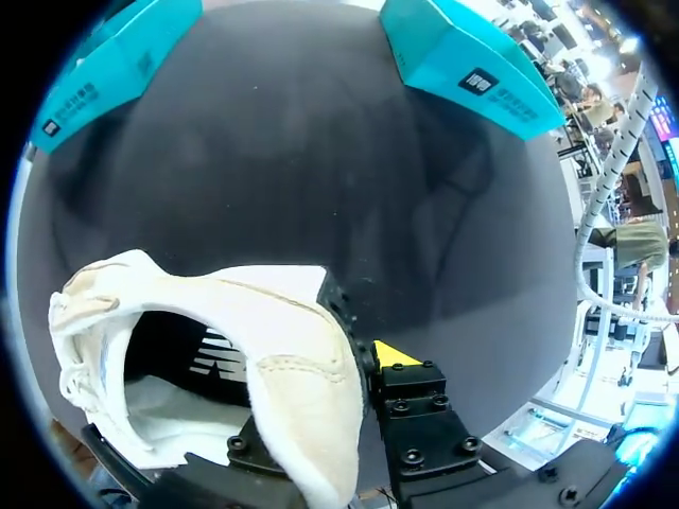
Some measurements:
The distance between the lens and pixel (466, 202) is 27.9 cm.
Out of pixel (477, 152) and pixel (302, 216), the one further from the camera is pixel (477, 152).
The distance between the lens and pixel (414, 239) is 24.9 cm.
Measured from the camera, pixel (466, 233) is 27.5 cm away.
The segment joining pixel (242, 248) and pixel (466, 233) has a length of 27.2 cm.
